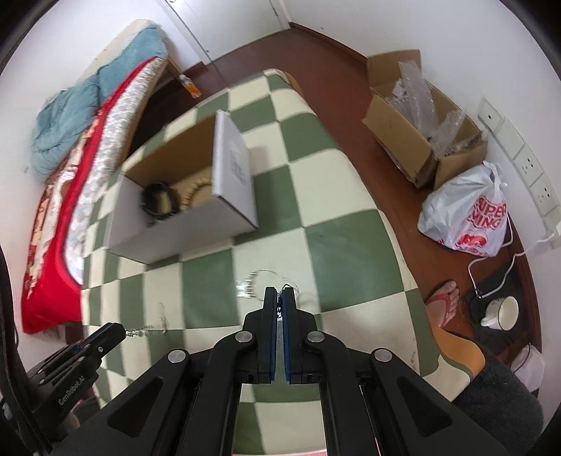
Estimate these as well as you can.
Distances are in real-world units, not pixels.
the spot at pixel (183, 225) distance from the spot at pixel (153, 108):
2.141 m
Distance (the spot at pixel (360, 155), the spot at pixel (137, 265)):
0.729 m
estimated 3D distance, the spot at pixel (271, 223) to the spot at pixel (197, 336):
0.140 m
the spot at pixel (360, 155) z-depth:
0.688 m
measured depth of the spot at pixel (197, 336):
0.198 m
more distant of the spot at pixel (137, 265) / the spot at pixel (153, 108):
the spot at pixel (153, 108)
